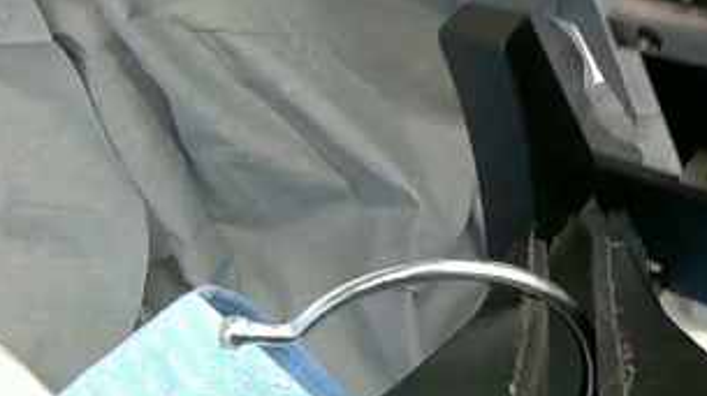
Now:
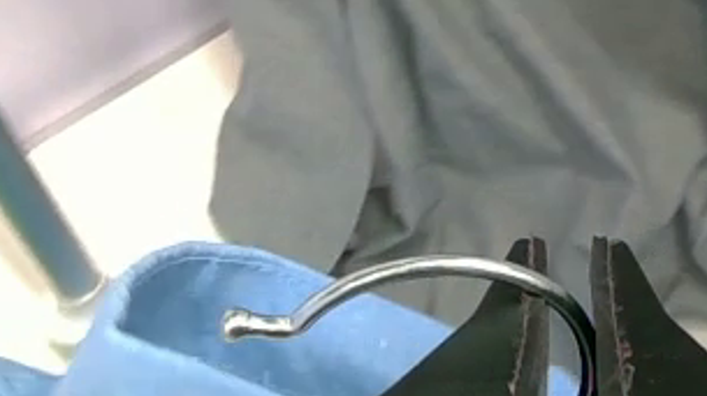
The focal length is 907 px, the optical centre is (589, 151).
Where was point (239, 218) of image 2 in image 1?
[12, 320]
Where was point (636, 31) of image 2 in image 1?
[397, 56]
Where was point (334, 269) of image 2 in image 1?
hidden
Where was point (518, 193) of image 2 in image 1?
[308, 235]
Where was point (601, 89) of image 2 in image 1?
[371, 118]
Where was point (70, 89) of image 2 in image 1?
out of view
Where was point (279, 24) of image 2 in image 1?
[19, 110]
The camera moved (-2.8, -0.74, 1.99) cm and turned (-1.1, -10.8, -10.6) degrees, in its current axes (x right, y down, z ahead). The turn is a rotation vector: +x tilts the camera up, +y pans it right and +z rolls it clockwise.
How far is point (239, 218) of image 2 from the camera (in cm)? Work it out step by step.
Same point in image 1: (12, 320)
Lens distortion: too large to triangulate
Depth by eye: about 56.0 cm
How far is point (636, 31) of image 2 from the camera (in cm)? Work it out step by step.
Same point in image 1: (397, 56)
Lens distortion: small
With the camera's turn undone = (397, 56) rotated by (1.1, 10.8, 10.6) degrees = (591, 23)
Disparity in x = 591 - 636 = -45 px
Pixels from centre = 591 - 589 = 2 px
Depth = (focal length * move right - pixels from centre * move ahead) / disparity = (907 * (-2.8) - 2 * 1.99) / (-45) = (-2539.6 - 3.98) / (-45) = -2543.58 / (-45) = 56.5 cm
